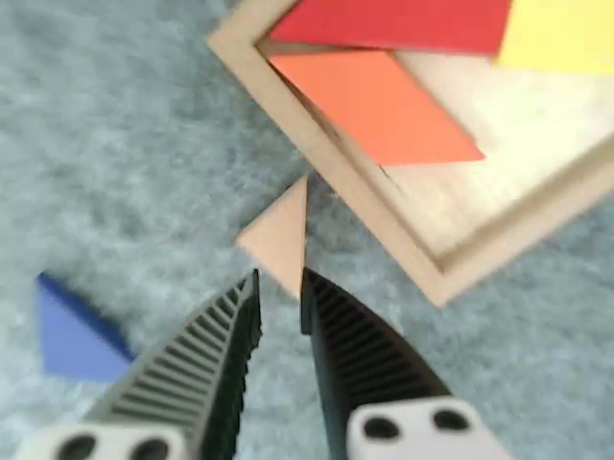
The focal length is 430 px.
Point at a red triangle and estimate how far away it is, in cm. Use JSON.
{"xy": [403, 20], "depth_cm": 12.4}
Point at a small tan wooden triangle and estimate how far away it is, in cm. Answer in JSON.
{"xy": [277, 238], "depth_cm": 14.9}
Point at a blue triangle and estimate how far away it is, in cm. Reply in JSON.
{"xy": [66, 331], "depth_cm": 16.4}
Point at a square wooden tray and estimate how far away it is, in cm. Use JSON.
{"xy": [384, 206], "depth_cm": 15.3}
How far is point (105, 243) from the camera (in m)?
0.162
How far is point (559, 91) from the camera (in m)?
0.139
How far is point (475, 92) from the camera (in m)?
0.140
